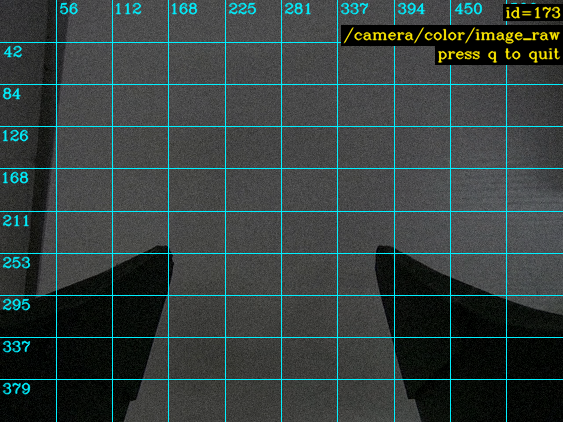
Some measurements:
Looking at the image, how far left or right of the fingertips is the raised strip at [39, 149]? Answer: left: 28.5 cm
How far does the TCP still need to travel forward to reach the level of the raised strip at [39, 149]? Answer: around 23.7 cm
